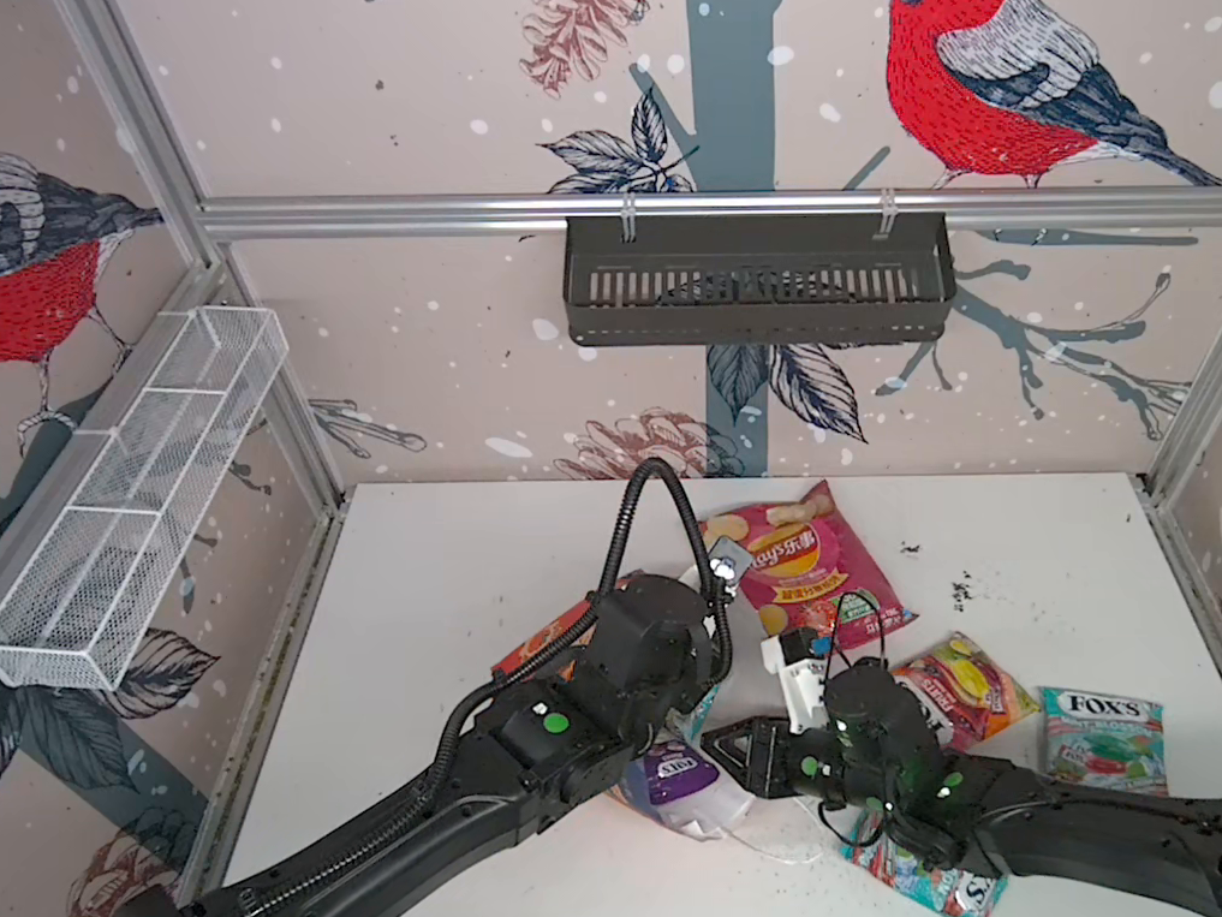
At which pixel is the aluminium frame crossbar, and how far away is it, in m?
(214, 219), 0.942 m
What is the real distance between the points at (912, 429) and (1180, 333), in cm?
34.2
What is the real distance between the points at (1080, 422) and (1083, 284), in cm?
22.0
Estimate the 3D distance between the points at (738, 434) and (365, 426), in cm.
51.3
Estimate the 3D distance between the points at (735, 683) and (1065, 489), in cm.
59.5
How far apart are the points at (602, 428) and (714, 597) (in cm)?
63.0
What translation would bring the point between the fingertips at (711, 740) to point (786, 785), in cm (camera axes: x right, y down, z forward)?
6.3, 2.2, -7.9
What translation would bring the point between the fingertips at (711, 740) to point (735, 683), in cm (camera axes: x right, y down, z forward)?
2.7, -4.1, 10.1
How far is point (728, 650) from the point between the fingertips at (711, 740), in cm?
16.8
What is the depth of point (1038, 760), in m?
0.96
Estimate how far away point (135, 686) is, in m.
0.88
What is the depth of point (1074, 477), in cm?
124.4
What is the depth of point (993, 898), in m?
0.85
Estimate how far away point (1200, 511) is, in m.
1.20
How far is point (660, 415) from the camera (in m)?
1.20
